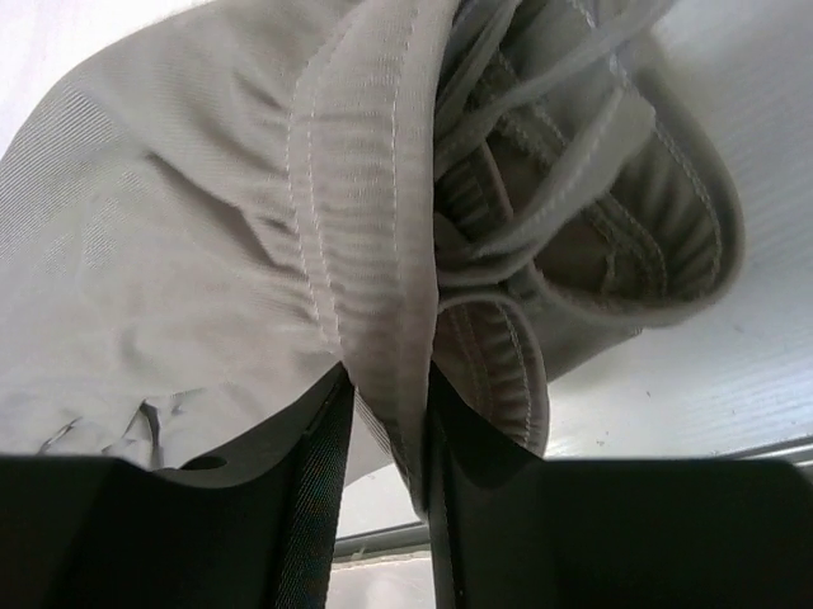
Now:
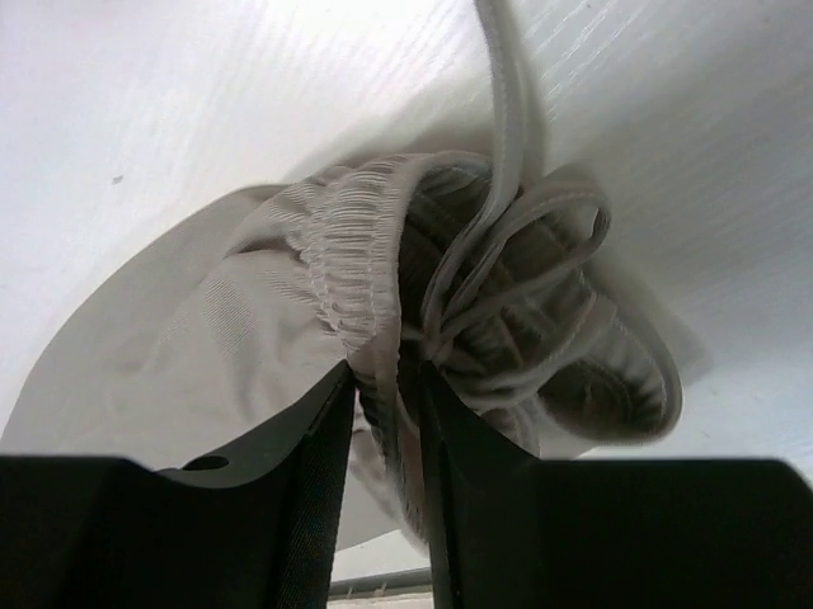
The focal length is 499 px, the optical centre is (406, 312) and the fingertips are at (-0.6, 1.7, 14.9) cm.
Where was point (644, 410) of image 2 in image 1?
[687, 276]
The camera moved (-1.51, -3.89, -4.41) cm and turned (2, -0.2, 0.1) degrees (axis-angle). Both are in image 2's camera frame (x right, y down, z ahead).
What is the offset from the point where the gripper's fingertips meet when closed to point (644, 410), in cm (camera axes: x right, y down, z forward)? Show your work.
Match in image 1: (687, 276)
Lens distortion: small
Without the rotation = (687, 276) rotated by (-2, 0.2, -0.1) degrees = (689, 293)
Disparity in y = 293 − 410 = -117 px
Pixels from centre = 293 − 312 = -19 px
Depth = (focal length × move down − pixels from centre × move ahead) / disparity = (499 × (-3.89) − (-19) × (-4.41)) / (-117) = (-1941.11 − 83.79) / (-117) = -2024.9 / (-117) = 17.3 cm
Right of the camera = (x − centre x) × depth / focal length = (644 − 406) × 17.3 / 499 = 8.3 cm
Down from the camera = (y − centre y) × depth / focal length = (410 − 312) × 17.3 / 499 = 3.4 cm
From the fingertips = (right, down, depth) − fingertips = (8.3, 3.4, 17.3) − (-0.6, 1.7, 14.9) = (8.9, 1.7, 2.4) cm
If I closed now, would that point be between the fingertips? no
